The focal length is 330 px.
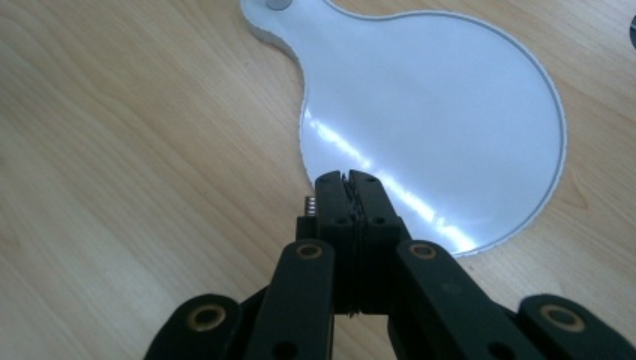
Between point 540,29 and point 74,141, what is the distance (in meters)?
0.356

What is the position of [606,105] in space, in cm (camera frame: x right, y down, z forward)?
(19.3, -4.9, 21.6)

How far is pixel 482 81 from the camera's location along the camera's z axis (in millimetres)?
217

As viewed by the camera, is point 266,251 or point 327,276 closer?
point 327,276

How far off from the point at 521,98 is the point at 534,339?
0.203 meters

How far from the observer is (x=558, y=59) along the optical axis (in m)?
0.224

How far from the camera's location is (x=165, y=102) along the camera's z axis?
24.9 cm

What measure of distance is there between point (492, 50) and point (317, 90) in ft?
0.399

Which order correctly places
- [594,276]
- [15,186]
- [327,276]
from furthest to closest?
[15,186] > [594,276] > [327,276]

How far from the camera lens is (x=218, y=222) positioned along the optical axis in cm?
22.8

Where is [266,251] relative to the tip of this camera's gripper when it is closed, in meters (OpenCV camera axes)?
(-0.044, 0.042, 0.109)

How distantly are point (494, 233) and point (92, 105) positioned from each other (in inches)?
12.01

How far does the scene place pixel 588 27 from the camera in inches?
8.90

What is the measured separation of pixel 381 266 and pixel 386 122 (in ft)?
0.499

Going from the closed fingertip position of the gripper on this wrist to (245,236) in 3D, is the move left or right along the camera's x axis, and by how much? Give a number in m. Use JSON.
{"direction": "left", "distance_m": 0.059}

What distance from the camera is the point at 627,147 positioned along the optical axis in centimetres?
21.0

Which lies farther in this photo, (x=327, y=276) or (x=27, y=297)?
(x=27, y=297)

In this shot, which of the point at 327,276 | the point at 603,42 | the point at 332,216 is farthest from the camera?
the point at 603,42

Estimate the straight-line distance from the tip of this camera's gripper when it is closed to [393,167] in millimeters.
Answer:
108

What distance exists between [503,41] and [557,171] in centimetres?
9.4

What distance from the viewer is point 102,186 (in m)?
0.242

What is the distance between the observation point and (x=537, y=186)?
202 millimetres

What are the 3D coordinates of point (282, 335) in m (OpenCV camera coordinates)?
(-0.005, 0.024, 0.049)

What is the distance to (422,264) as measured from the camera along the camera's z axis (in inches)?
2.65

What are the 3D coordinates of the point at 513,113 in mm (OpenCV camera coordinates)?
(128, -43, 211)

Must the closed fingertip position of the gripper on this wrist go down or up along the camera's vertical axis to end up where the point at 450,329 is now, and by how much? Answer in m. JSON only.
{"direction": "down", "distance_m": 0.016}

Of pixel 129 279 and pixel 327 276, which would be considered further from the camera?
pixel 129 279
